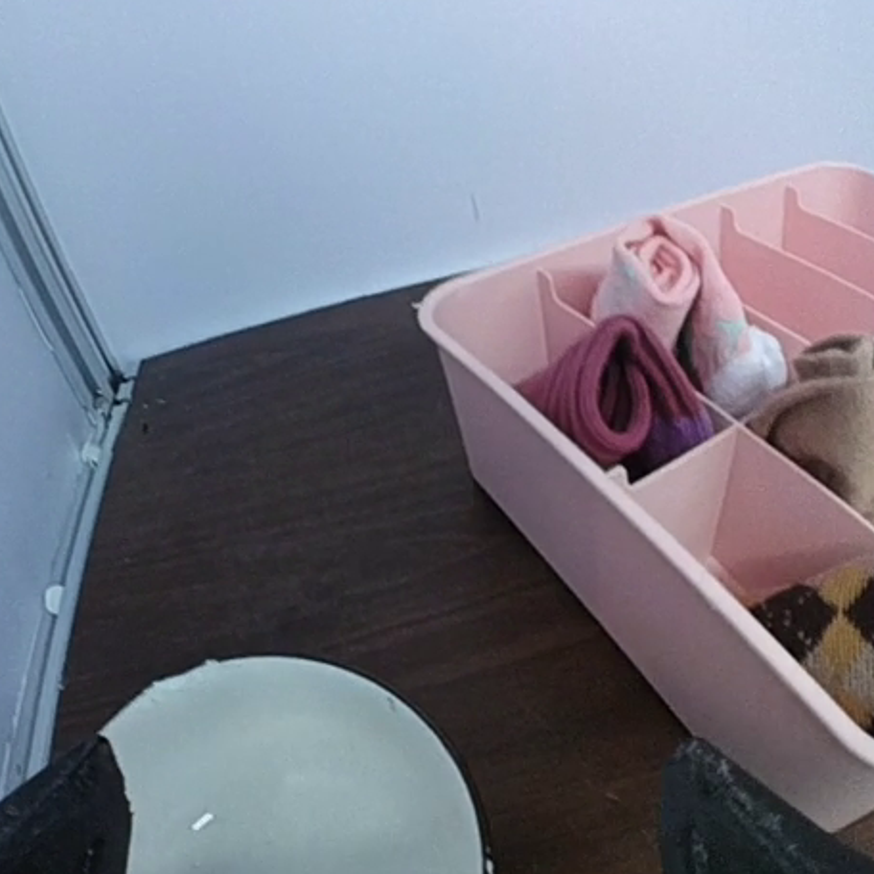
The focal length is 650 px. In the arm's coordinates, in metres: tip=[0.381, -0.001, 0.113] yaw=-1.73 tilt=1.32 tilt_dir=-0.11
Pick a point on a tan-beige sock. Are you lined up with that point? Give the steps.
Tan-beige sock: pixel (836, 420)
Where the gripper would land if lowered straight down: (433, 851)
Offset right in the image ≈ 0.124 m
Offset up in the image ≈ 0.085 m
Image right, in the arm's axes = (cos(yaw), sin(yaw)) = (cos(-1.73), sin(-1.73)) = (-0.159, -0.987)
Image up, in the arm's axes = (-sin(yaw), cos(yaw)) = (0.987, -0.159)
Move = offset right * image right + offset up * image up = 0.124 * (-0.159, -0.987) + 0.085 * (0.987, -0.159) = (0.064, -0.136) m
Target = tip + move = (0.381, -0.001) + (0.064, -0.136) = (0.445, -0.137) m
Distance to move = sqrt(0.064^2 + (-0.136)^2) = 0.150 m
Lined up (within 0.02 m)? 0.150 >= 0.02, so no
